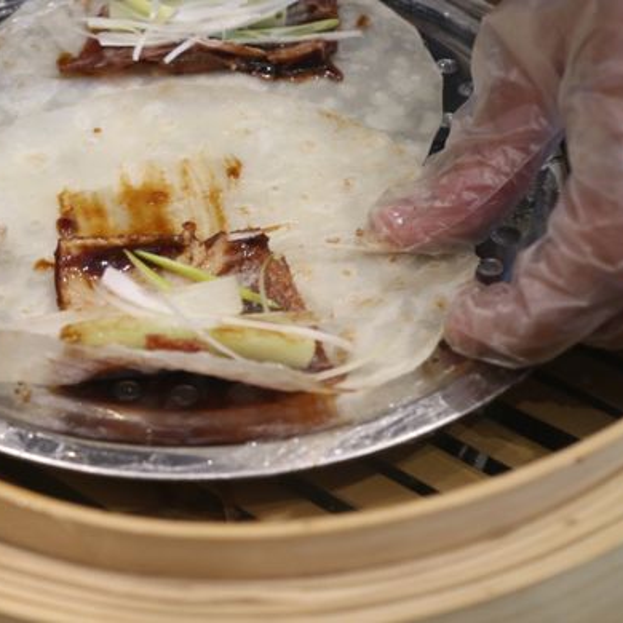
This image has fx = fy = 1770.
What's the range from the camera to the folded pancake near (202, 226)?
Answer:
About 52.9 centimetres.
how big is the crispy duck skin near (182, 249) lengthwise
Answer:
About 6.6 centimetres.
